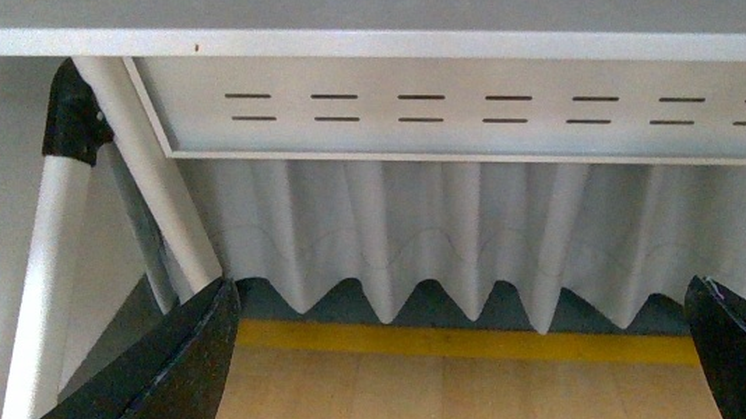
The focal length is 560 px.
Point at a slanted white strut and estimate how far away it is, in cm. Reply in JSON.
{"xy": [151, 183], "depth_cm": 59.1}
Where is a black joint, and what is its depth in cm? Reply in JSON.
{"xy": [76, 115], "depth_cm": 55.5}
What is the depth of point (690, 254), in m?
0.731
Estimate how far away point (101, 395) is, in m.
0.070
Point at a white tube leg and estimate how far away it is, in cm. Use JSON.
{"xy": [45, 282], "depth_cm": 48.4}
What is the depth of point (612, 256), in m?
0.760
